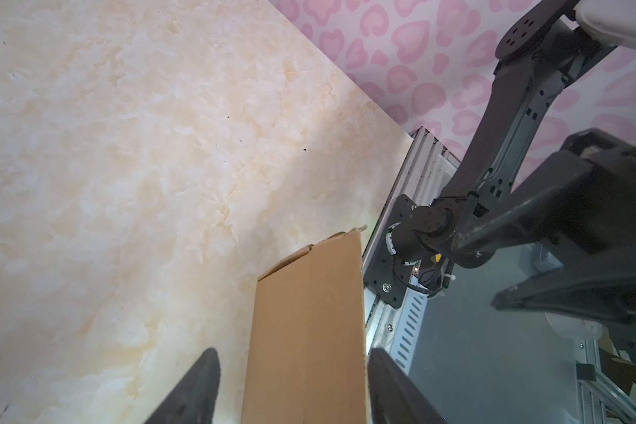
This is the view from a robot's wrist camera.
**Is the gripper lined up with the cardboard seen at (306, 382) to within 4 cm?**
No.

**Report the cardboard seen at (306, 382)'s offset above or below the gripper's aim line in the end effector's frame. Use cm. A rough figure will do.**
8 cm down.

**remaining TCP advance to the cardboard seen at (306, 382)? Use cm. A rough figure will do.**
Around 4 cm.

